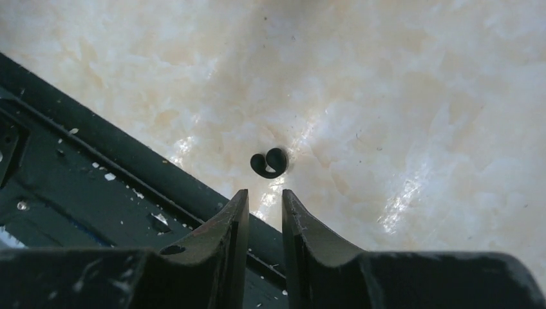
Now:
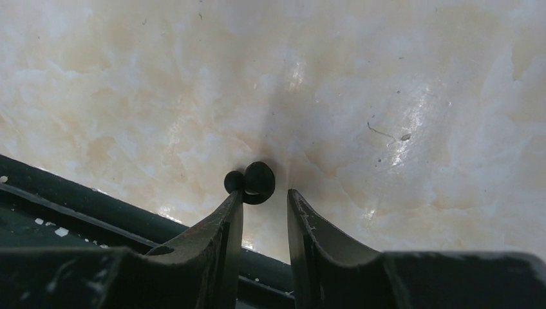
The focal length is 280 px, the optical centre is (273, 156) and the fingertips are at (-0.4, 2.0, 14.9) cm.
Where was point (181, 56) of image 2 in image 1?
[244, 68]
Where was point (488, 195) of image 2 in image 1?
[429, 199]
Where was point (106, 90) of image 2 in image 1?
[185, 79]
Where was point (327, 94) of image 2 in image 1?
[333, 110]
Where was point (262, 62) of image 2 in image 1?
[296, 82]
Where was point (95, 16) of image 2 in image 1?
[196, 32]
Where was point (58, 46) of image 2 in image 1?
[163, 45]
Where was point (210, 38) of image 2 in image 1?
[266, 61]
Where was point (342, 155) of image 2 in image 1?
[335, 153]
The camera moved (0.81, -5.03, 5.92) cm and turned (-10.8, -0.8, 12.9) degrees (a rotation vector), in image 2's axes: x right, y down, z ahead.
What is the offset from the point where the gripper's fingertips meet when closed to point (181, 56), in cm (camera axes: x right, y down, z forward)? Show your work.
Match in image 1: (244, 68)
Lens distortion: small
With the camera's turn undone = (244, 68) rotated by (10.8, 0.8, -12.9) degrees = (219, 16)
Shift in y = 16 - 56 = -40 px
Pixels from centre = 16 - 156 = -140 px
Depth = (focal length · move down - pixels from centre · move ahead) / shift = (280 · (-5.03) - (-140) · 5.92) / (-40) = (-1408.4 - (-828.8)) / (-40) = -579.6 / (-40) = 14.5 cm
Right of the camera = (x - centre x) · depth / focal length = (181 - 273) · 14.5 / 280 = -4.8 cm
Down from the camera = (y - centre y) · depth / focal length = (56 - 156) · 14.5 / 280 = -5.2 cm
From the fingertips = (right, down, depth) - fingertips = (-4.8, -5.2, 14.5) - (-0.4, 2.0, 14.9) = (-4.4, -7.2, -0.4) cm
Is that point where the fingertips would close? no
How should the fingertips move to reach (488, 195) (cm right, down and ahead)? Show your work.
Match in image 1: (429, 199)
Lens distortion: small
With the camera's turn undone = (429, 199) rotated by (10.8, 0.8, -12.9) degrees = (434, 110)
Shift in y = 110 - 195 = -85 px
Pixels from centre = 110 - 156 = -46 px
Depth = (focal length · move down - pixels from centre · move ahead) / shift = (280 · (-5.03) - (-46) · 5.92) / (-85) = (-1408.4 - (-272.32)) / (-85) = -1136.08 / (-85) = 13.4 cm
Right of the camera ≈ 10.5 cm
Down from the camera ≈ 1.9 cm
From the fingertips = (right, down, depth) - fingertips = (10.5, 1.9, 13.4) - (-0.4, 2.0, 14.9) = (10.9, -0.1, -1.5) cm
Is that point where the fingertips would close? no
